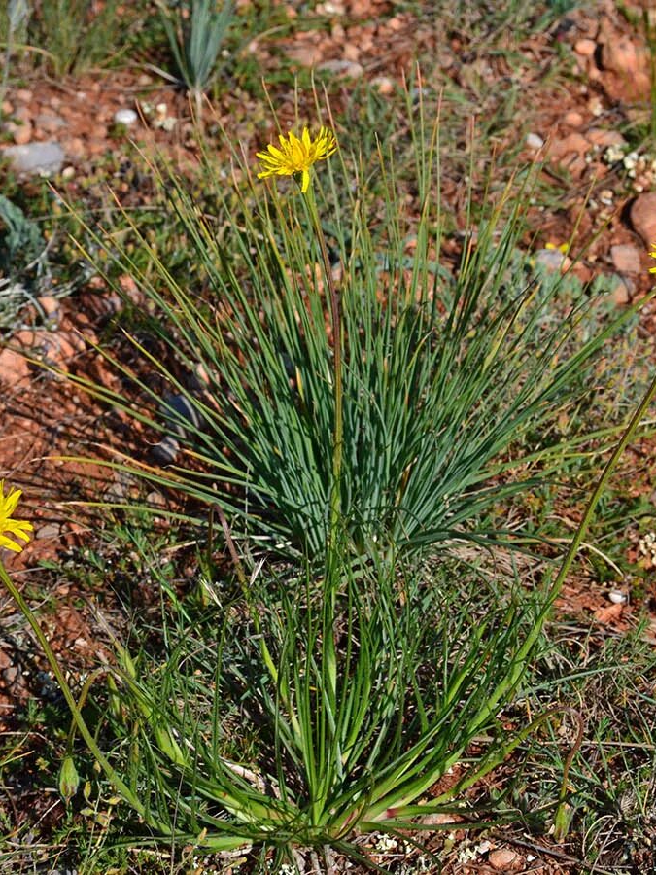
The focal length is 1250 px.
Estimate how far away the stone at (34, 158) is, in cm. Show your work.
Edge pixels: (4, 157), (65, 151)
Physical span ~ 17.1 cm
Span in pixels = sqrt((65 - 4)**2 + (157 - 151)**2) = 61 px
Distance = focal length * physical span / span in pixels = 1250 * 17.1 / 61 = 350.4 cm
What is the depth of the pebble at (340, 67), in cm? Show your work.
Edge pixels: (317, 65), (363, 73)
Physical span ~ 13.8 cm
Span in pixels = sqrt((363 - 317)**2 + (73 - 65)**2) = 47 px
Distance = focal length * physical span / span in pixels = 1250 * 13.8 / 47 = 367.0 cm
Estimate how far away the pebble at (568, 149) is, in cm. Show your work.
Edge pixels: (545, 155), (589, 141)
Physical span ~ 13.2 cm
Span in pixels = sqrt((589 - 545)**2 + (155 - 141)**2) = 46 px
Distance = focal length * physical span / span in pixels = 1250 * 13.2 / 46 = 358.7 cm
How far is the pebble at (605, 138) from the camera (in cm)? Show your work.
Edge pixels: (585, 136), (625, 141)
Physical span ~ 11.6 cm
Span in pixels = sqrt((625 - 585)**2 + (141 - 136)**2) = 40 px
Distance = focal length * physical span / span in pixels = 1250 * 11.6 / 40 = 362.5 cm
